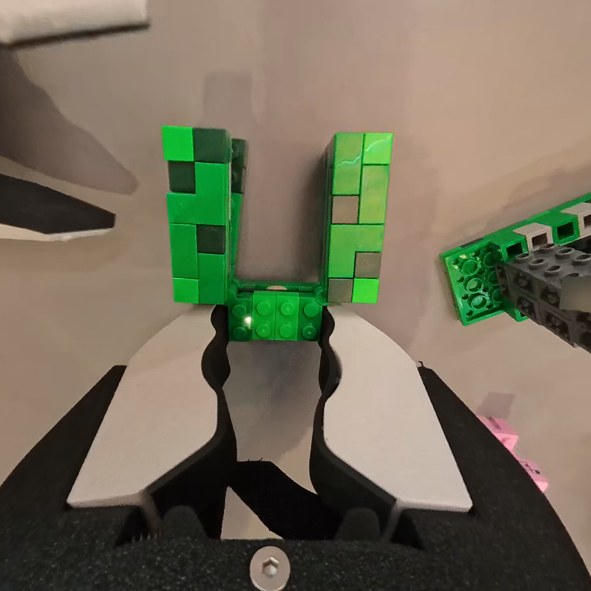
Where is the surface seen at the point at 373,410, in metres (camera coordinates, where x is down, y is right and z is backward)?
(0.027, 0.018, -0.079)

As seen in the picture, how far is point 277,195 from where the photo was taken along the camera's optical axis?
14.1 centimetres

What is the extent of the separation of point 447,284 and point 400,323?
25 millimetres

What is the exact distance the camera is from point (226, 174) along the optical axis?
0.097 m

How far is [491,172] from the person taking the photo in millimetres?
138

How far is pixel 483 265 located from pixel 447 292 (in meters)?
0.017

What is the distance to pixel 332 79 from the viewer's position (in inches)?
5.07

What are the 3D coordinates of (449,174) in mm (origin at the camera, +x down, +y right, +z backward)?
(-43, 56, -139)

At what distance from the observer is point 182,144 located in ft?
0.310

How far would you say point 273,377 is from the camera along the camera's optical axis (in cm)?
17.0

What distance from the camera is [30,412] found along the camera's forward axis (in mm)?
179

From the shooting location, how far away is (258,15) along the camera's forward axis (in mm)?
123

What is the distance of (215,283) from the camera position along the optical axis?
106 millimetres

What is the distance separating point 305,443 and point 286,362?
0.052 m

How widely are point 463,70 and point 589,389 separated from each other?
15.0 cm

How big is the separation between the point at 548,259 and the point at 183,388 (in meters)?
0.122

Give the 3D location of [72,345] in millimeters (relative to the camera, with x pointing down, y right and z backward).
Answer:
(26, -112, -165)

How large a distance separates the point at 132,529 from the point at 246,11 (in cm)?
14.9
